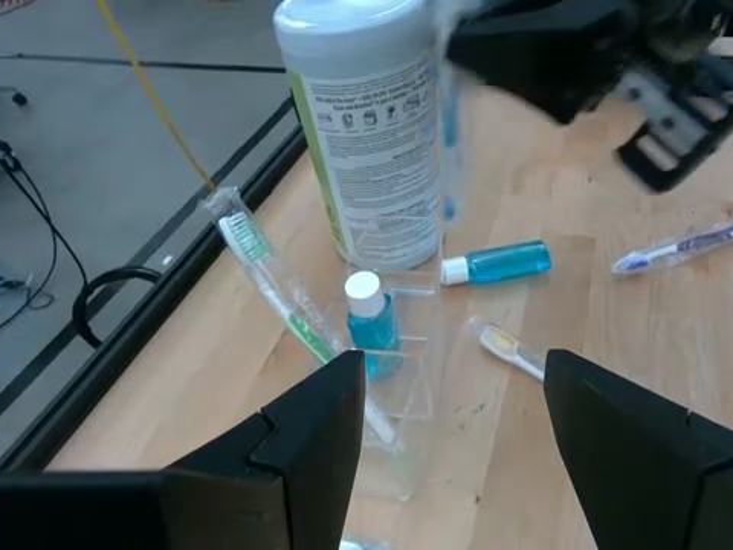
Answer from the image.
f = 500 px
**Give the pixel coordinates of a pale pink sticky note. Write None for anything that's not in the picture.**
None

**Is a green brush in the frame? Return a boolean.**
true

